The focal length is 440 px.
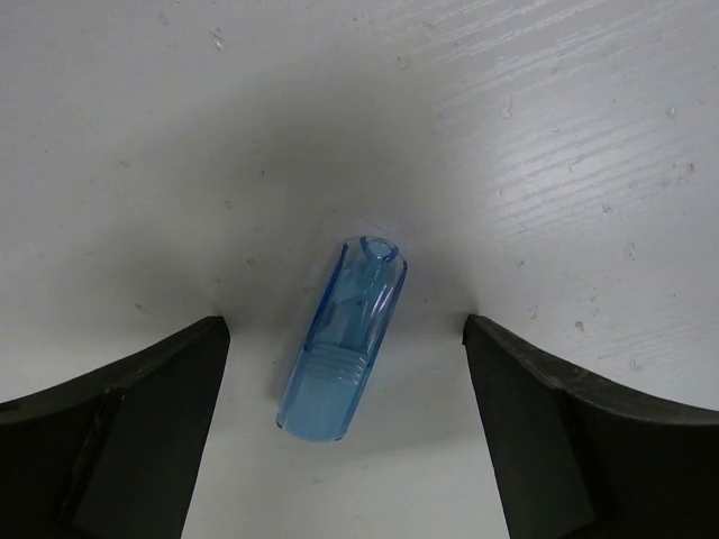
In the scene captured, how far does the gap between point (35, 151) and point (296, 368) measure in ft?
0.325

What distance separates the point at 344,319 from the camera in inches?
5.37

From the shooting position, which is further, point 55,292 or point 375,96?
point 55,292

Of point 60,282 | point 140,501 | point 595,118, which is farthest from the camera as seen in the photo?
point 60,282

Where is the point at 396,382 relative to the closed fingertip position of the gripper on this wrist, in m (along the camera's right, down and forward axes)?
(0.018, 0.024, 0.015)

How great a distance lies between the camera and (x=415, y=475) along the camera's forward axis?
0.639 ft

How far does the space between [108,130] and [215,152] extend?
2.8cm

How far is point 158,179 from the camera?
0.123 metres

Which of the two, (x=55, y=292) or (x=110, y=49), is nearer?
(x=110, y=49)

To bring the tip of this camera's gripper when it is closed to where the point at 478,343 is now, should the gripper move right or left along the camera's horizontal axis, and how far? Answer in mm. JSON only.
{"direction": "right", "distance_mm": 41}

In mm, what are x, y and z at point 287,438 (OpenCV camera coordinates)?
(-31, 68, 182)

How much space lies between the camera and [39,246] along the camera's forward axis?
0.135 meters

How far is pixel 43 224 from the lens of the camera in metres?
0.131

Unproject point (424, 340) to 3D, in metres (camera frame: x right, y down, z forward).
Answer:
(0.021, 0.023, 0.153)

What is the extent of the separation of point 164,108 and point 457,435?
156 mm

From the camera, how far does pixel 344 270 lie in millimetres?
130

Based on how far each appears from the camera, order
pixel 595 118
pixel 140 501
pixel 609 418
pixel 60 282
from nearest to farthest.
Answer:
pixel 609 418, pixel 140 501, pixel 595 118, pixel 60 282

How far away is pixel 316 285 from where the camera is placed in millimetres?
141

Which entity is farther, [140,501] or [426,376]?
[426,376]

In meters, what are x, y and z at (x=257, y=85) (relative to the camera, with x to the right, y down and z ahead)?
(-0.026, -0.048, 0.110)

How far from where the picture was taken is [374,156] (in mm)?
119

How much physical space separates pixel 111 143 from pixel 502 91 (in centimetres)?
10.4

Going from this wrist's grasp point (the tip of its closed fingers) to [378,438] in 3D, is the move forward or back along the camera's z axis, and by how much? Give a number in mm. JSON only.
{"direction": "forward", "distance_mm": 32}

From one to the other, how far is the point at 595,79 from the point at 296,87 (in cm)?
7.5

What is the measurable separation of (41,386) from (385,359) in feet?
0.437

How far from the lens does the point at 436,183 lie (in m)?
0.123

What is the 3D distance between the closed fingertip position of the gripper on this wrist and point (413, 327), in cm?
2.3
